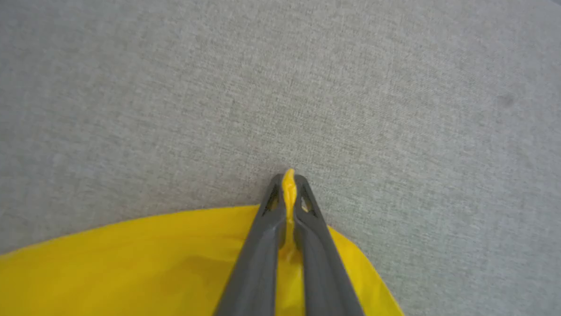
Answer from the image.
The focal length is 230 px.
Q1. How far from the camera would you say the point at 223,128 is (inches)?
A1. Approximately 4.1 in.

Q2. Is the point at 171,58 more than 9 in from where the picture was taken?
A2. No.

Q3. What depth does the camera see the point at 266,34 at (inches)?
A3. Approximately 4.4 in.

